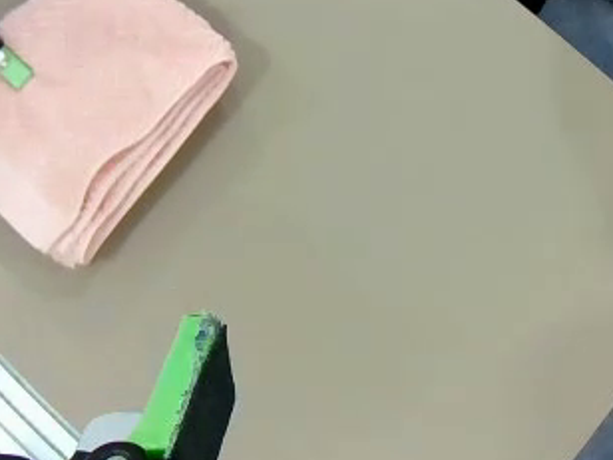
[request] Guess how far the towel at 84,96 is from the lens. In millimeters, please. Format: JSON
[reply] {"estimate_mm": 618}
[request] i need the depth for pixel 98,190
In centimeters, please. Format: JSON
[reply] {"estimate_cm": 61}
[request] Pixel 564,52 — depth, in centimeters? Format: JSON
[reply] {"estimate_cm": 68}
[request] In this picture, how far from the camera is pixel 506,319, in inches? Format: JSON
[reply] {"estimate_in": 26}
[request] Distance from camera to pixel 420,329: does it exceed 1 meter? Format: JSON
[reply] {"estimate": false}
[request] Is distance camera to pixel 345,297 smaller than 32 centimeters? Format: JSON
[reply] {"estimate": false}
